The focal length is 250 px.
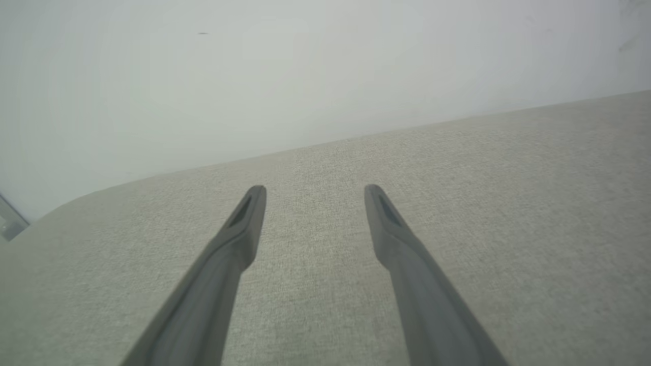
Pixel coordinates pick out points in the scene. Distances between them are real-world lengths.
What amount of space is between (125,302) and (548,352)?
249 mm

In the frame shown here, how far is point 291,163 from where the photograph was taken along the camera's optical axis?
30.4cm

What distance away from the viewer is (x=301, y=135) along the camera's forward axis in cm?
53.1

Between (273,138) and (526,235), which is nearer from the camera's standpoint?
(526,235)

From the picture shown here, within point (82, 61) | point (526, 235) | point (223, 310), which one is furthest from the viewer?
point (82, 61)

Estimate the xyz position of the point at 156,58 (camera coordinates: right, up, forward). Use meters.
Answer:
(-0.305, 0.212, 0.435)

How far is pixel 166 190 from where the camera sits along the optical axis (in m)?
0.31

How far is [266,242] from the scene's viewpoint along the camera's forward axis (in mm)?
192

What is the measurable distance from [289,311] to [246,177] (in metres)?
0.18

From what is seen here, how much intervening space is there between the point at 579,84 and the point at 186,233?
2.599ft

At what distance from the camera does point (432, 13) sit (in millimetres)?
433

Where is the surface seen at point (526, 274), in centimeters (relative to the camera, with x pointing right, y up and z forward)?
(11.5, -5.7, 13.7)

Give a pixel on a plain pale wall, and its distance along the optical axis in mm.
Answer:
(305,77), 471 mm

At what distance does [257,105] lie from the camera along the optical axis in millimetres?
492

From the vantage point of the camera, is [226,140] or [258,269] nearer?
[258,269]

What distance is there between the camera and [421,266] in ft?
0.21

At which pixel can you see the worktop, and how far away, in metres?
(508, 203), 0.183 metres

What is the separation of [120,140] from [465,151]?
63.2 cm

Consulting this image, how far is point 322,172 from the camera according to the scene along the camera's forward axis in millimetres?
270
